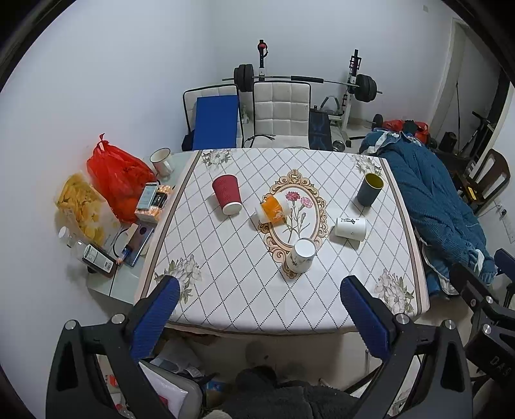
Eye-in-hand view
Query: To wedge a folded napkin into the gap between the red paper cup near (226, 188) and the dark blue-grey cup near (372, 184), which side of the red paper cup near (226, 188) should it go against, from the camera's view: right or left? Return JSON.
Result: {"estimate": "right"}
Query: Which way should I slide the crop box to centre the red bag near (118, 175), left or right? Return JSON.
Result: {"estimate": "left"}
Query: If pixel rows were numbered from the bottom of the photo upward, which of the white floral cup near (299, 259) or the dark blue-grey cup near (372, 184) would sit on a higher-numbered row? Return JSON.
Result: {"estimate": "the dark blue-grey cup"}
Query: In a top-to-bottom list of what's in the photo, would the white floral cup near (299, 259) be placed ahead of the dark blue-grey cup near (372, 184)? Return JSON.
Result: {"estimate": "no"}
